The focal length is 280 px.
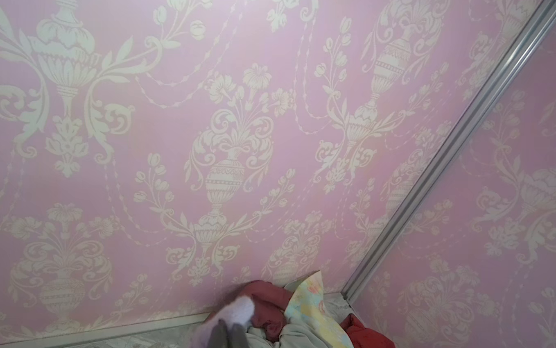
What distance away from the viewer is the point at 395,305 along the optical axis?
92.8 cm

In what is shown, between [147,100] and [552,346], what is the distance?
0.92 m

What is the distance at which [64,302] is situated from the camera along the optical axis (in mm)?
493

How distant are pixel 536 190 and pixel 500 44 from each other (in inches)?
12.29

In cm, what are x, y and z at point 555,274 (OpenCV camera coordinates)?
(56.0, 19.6, 67.7)

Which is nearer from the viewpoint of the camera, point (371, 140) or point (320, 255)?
point (371, 140)

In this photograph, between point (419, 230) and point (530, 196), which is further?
point (419, 230)

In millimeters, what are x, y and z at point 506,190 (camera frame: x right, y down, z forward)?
(518, 37, 747)

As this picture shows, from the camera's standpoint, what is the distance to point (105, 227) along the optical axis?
1.518 feet

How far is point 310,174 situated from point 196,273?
34.6cm

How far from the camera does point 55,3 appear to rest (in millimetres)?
293

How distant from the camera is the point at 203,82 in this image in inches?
16.86

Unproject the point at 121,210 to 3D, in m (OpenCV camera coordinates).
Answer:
(-0.287, 0.062, 0.462)

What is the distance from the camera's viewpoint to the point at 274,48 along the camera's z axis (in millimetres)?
460

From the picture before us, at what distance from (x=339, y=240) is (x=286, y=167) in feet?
1.17

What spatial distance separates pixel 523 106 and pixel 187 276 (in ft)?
2.79

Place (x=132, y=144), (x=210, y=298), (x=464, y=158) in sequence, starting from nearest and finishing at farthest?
1. (x=132, y=144)
2. (x=210, y=298)
3. (x=464, y=158)

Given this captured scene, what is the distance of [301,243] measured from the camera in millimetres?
775

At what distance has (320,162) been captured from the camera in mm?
648

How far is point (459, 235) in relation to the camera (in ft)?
2.66

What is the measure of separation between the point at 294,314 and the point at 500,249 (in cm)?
50.7

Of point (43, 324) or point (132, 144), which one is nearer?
point (132, 144)

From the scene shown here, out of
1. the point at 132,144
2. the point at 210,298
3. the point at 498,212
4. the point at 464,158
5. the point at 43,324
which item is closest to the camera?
the point at 132,144
